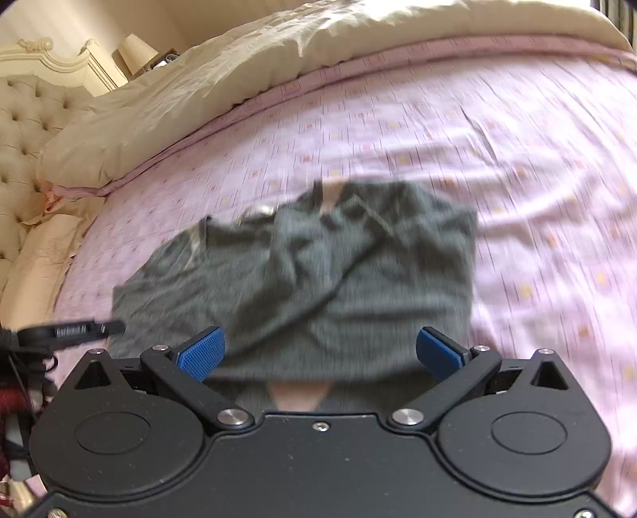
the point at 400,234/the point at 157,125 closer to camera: the point at 400,234
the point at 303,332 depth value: 23.7 centimetres
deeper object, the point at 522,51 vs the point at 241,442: the point at 522,51
